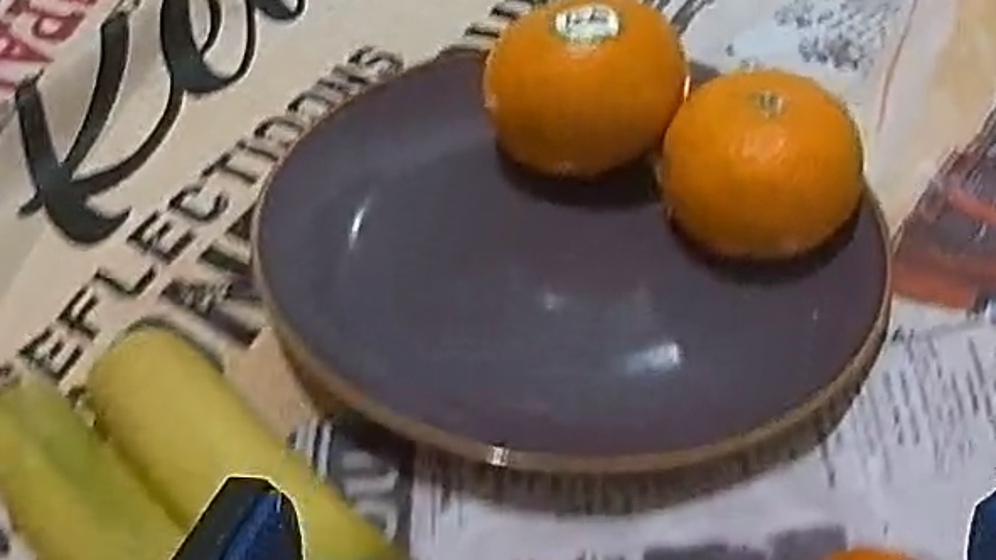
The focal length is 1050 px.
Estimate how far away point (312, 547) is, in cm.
21.8
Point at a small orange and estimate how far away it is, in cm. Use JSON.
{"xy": [589, 73], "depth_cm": 31.9}
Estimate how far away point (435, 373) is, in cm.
28.2
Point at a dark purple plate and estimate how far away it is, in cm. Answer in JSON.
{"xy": [486, 309], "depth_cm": 30.9}
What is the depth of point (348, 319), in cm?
29.0
